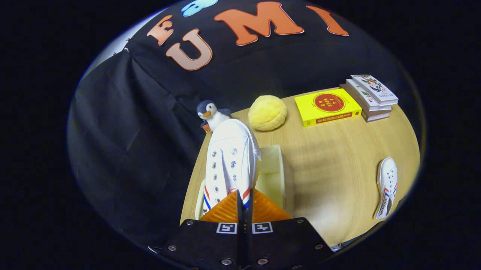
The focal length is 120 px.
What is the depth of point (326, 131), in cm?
39.1
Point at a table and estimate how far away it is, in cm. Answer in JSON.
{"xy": [330, 161], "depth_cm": 31.8}
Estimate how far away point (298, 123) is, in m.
0.48
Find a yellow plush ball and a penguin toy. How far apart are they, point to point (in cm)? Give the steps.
Yellow plush ball: at (267, 112), depth: about 45.0 cm
Penguin toy: at (211, 114), depth: about 56.9 cm
Gap across the image: about 24.5 cm
Depth gap = 56.9 - 45.0 = 11.9 cm
Total distance = sqrt(gap across the image^2 + depth gap^2) = sqrt(24.5^2 + 11.9^2) = 27.2 cm
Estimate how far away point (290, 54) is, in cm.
45.8
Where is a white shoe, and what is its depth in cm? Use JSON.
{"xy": [230, 163], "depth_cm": 14.9}
